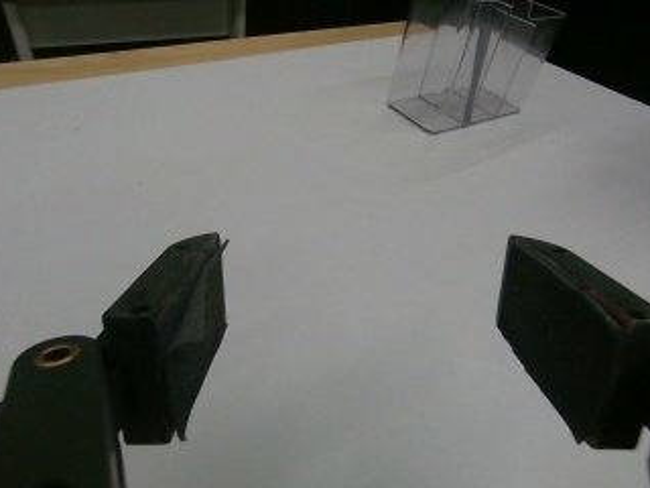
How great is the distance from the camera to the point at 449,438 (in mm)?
174

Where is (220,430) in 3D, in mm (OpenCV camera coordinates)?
(-39, 69, 162)

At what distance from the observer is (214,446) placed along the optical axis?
0.157m

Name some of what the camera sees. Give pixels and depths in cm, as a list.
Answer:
- holder [472, 62]: 33.4 cm

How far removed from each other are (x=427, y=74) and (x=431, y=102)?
0.022 m

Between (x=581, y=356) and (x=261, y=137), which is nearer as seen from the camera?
(x=581, y=356)

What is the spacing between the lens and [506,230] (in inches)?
11.07

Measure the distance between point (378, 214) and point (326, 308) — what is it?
8.5 centimetres

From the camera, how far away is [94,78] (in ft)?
1.162

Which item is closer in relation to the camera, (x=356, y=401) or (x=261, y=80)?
(x=356, y=401)

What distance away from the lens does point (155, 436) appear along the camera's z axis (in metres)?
0.072

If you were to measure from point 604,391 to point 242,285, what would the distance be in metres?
0.168

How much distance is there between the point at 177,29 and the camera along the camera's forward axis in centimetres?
162.0

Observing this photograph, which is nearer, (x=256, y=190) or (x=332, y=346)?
(x=332, y=346)

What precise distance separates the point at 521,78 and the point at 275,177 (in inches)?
9.67

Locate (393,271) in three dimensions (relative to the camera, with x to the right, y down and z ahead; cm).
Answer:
(3.7, 1.5, 23.9)

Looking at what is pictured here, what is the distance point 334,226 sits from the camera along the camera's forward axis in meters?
0.259

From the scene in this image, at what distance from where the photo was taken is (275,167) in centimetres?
29.4
